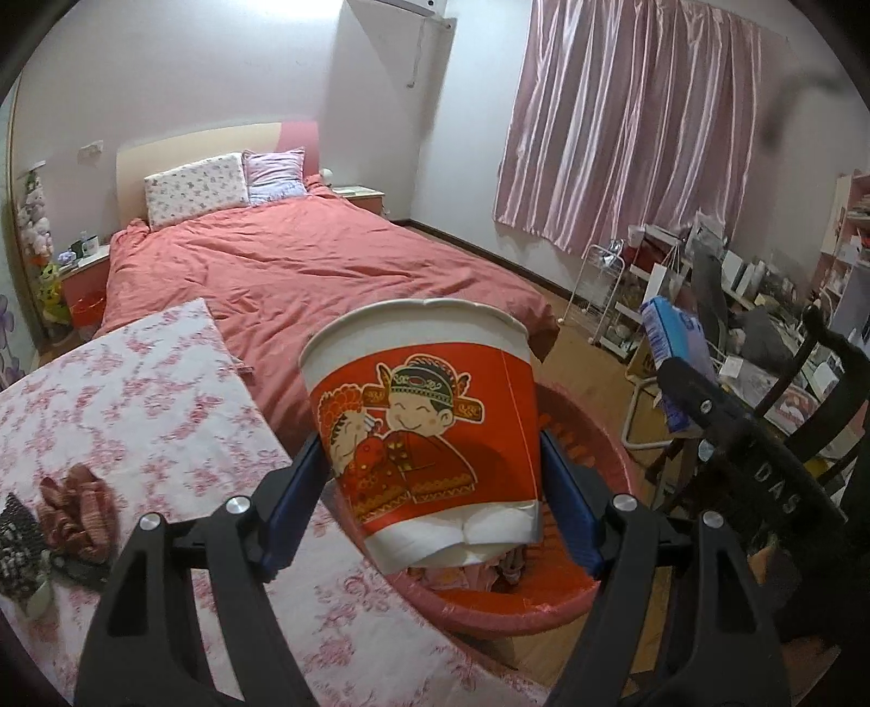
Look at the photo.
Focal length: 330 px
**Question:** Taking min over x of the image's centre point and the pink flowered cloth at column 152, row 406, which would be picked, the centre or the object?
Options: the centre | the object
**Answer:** the object

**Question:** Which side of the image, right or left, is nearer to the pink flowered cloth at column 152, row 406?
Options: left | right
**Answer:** left

